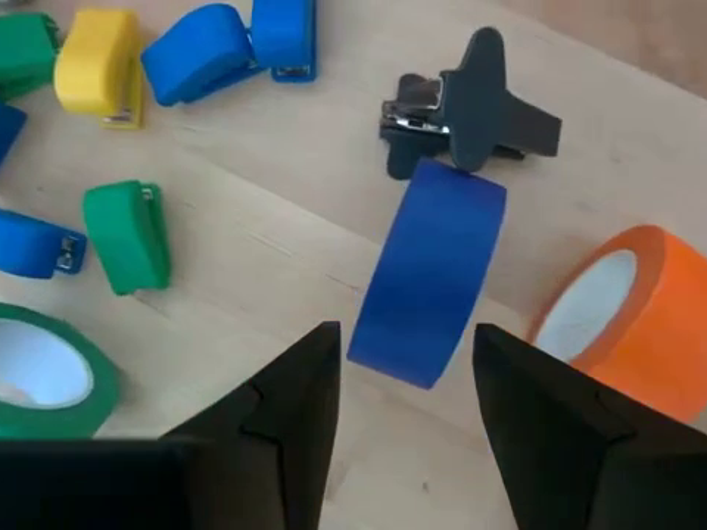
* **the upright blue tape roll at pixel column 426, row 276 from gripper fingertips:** 1.6 centimetres
